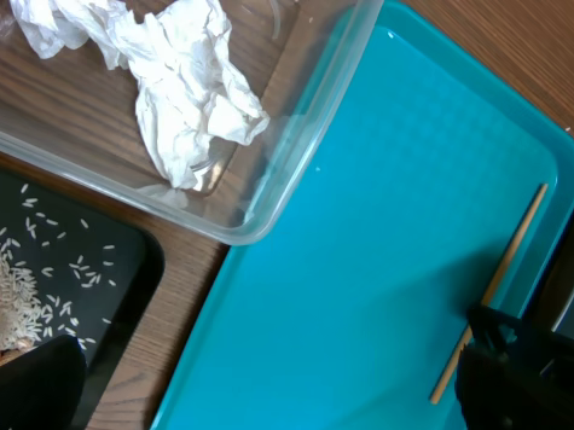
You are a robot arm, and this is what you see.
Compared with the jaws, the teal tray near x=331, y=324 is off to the right.
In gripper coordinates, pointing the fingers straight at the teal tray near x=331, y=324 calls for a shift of 2.0 inches to the right and 6.1 inches down.
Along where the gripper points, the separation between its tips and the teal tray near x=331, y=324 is 7.5 inches.
